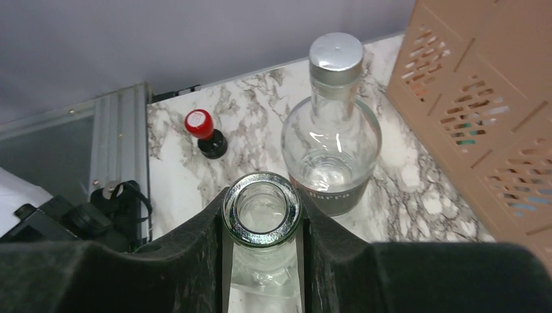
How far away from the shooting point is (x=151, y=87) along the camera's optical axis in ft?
1.689

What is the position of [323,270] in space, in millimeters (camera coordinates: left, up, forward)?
(-11, -26, 64)

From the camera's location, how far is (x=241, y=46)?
1.577 feet

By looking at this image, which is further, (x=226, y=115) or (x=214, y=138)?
(x=226, y=115)

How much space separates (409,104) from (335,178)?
0.672ft

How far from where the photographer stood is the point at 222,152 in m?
0.412

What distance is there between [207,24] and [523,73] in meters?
0.394

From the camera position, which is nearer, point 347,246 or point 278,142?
point 347,246

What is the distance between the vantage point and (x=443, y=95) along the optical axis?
31.4 cm

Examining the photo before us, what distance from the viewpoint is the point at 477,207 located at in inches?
12.91

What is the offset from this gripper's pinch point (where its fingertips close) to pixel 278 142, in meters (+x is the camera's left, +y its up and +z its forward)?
(-0.007, 0.042, 0.266)

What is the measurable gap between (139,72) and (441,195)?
500 millimetres

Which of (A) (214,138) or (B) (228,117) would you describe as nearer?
(A) (214,138)

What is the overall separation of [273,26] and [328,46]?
0.330 m

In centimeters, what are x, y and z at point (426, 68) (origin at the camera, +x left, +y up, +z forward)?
(-17.2, 10.3, 32.3)

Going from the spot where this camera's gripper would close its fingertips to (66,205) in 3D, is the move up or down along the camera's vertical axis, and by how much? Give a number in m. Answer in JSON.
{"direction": "down", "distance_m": 0.026}

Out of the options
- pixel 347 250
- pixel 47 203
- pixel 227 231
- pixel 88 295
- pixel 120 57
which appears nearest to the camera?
pixel 88 295

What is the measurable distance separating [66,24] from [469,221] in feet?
1.914

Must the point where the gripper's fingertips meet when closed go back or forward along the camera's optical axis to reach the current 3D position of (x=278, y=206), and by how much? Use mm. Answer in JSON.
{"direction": "back", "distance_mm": 32}

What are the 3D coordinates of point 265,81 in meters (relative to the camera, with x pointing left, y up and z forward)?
(0.021, 0.128, 0.473)

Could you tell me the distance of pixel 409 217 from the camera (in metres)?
0.344

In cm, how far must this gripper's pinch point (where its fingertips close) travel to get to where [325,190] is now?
11.6

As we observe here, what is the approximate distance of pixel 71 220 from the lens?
25.6cm

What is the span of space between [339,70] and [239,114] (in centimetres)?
30.2

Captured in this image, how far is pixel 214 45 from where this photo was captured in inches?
18.39

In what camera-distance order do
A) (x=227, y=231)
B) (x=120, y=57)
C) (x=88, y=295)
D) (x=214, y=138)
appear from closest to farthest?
(x=88, y=295)
(x=227, y=231)
(x=214, y=138)
(x=120, y=57)

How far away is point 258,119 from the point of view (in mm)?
439
